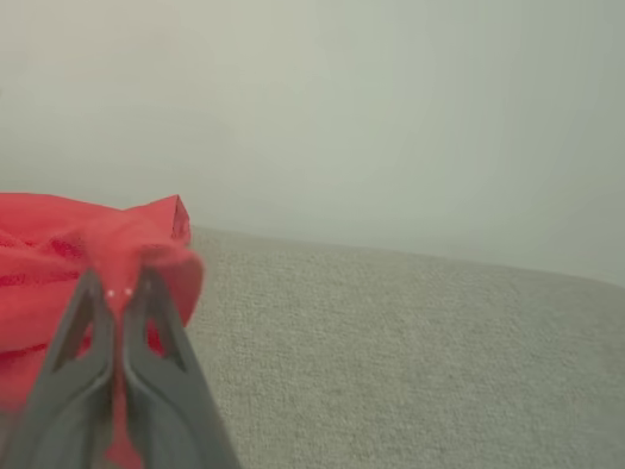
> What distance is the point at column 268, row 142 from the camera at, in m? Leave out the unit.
0.482
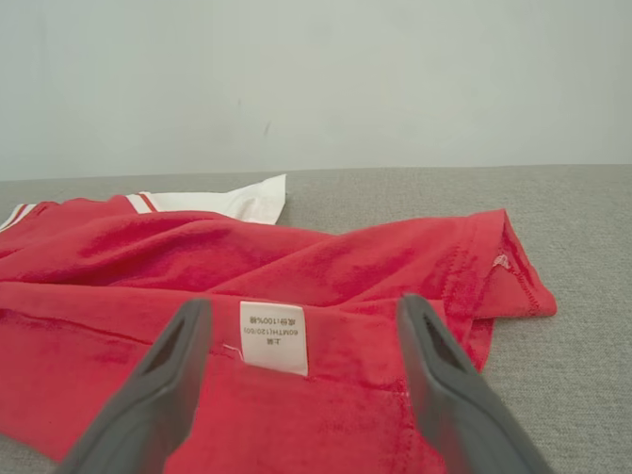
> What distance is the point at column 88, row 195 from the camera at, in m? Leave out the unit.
0.420
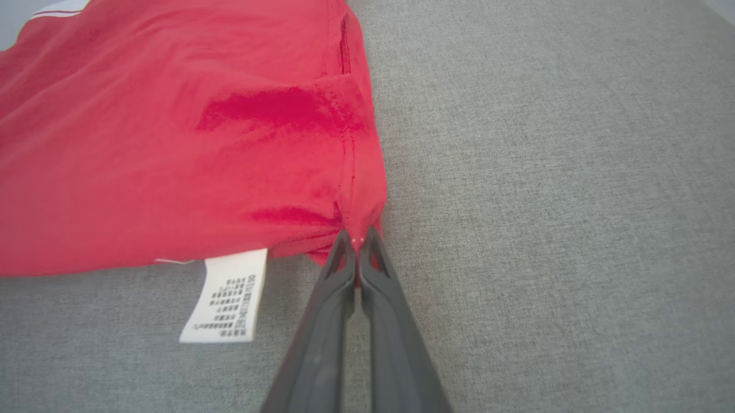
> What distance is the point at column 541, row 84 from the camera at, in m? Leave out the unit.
0.171
